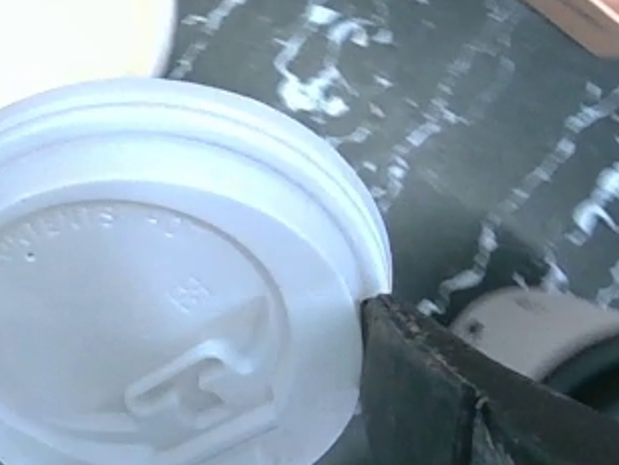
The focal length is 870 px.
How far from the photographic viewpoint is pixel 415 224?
1.119ft

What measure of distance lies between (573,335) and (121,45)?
149 millimetres

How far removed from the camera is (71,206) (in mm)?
129

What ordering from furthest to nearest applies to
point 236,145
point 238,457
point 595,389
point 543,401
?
point 595,389, point 238,457, point 236,145, point 543,401

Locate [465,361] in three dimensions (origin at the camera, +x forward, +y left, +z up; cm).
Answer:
(11.5, -1.9, -1.6)

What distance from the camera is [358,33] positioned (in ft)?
1.071

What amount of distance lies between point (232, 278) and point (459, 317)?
223 mm

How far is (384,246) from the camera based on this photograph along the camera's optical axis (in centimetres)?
15.1

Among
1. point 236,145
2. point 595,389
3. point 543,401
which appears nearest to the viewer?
point 543,401

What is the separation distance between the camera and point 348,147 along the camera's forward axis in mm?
333

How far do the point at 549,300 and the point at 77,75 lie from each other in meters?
0.182

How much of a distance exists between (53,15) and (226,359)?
0.111 m

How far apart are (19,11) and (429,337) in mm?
140

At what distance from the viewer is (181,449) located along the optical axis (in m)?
0.154

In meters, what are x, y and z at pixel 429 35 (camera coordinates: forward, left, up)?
(0.330, -0.043, 0.073)

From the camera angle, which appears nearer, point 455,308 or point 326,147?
point 326,147

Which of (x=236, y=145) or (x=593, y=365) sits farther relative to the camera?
(x=593, y=365)

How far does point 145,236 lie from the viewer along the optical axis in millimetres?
133

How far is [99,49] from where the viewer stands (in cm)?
21.3

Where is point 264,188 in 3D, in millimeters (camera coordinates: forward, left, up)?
(135, 7, 7)

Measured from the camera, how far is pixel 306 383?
0.488 feet
